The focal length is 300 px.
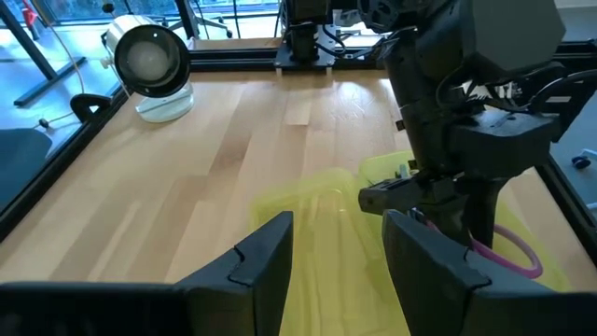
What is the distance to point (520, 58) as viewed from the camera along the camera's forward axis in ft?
0.636

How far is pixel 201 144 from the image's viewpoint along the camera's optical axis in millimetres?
509

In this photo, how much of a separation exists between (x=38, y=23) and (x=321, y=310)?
4206mm

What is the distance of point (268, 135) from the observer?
51.5 cm

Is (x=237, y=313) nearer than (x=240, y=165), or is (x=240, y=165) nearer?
(x=237, y=313)

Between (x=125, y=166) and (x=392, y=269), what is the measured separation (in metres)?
0.498

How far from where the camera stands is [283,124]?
0.533 meters

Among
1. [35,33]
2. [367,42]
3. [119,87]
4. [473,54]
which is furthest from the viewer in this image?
[35,33]

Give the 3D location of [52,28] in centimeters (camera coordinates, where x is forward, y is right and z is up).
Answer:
(304.1, -252.8, 145.1)

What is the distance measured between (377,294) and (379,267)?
3.1 cm

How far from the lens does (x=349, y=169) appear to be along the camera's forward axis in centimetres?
44.7

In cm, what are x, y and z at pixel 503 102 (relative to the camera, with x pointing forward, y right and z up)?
(53.1, 35.8, 12.2)

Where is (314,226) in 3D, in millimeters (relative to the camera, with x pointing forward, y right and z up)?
(382, 17, -69)

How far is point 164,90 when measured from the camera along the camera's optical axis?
50.7 centimetres

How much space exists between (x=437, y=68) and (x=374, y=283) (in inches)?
8.76

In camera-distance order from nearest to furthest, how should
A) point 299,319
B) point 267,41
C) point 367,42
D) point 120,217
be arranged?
point 299,319 < point 120,217 < point 367,42 < point 267,41

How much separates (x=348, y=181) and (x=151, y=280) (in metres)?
0.277

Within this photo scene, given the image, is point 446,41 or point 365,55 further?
point 365,55

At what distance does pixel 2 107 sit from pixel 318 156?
3162 millimetres

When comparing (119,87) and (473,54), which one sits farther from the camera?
(119,87)

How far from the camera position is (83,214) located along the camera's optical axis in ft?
1.365

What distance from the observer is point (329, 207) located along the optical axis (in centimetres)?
40.0

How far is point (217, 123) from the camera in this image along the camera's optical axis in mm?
547
